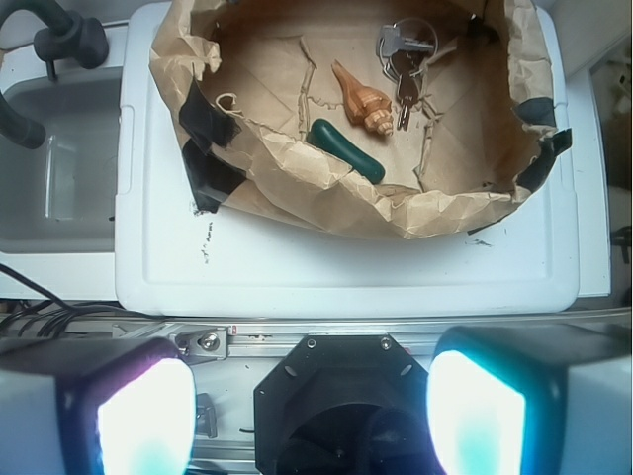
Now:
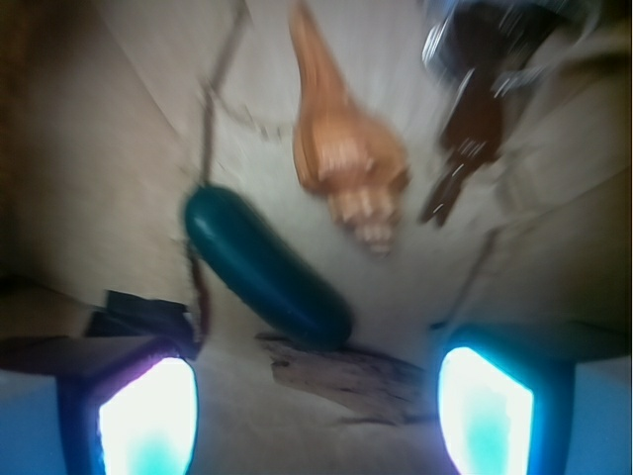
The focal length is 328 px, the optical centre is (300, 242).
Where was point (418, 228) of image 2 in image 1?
[398, 131]
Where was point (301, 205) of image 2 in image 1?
[350, 131]
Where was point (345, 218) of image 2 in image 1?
[374, 120]
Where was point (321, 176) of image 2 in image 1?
[365, 105]
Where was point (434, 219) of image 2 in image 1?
[403, 126]
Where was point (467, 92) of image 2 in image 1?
[402, 79]
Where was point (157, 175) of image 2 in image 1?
[285, 130]
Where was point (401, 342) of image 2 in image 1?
[405, 180]
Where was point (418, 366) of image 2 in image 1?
[415, 188]
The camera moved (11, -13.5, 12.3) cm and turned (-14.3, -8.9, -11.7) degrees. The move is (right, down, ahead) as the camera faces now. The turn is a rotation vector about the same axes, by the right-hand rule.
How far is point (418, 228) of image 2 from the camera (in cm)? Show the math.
In image 1: (398, 131)
Lens distortion: small
With the camera's turn undone = (398, 131) rotated by (14.3, 8.9, 11.7) degrees = (508, 51)
Shift in y = 51 - 228 = -177 px
Pixels from centre = 51 - 242 = -191 px
Depth = (focal length × move down - pixels from centre × move ahead) / shift = (328 × (-13.5) - (-191) × 12.3) / (-177) = (-4428 - (-2349.3)) / (-177) = -2078.7 / (-177) = 11.7 cm
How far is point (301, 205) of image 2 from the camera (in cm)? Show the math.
In image 1: (350, 131)
Lens distortion: small
With the camera's turn undone = (350, 131) rotated by (14.3, 8.9, 11.7) degrees = (449, 43)
Shift in y = 43 - 205 = -162 px
Pixels from centre = 43 - 242 = -199 px
Depth = (focal length × move down - pixels from centre × move ahead) / shift = (328 × (-13.5) - (-199) × 12.3) / (-162) = (-4428 - (-2447.7)) / (-162) = -1980.3 / (-162) = 12.2 cm
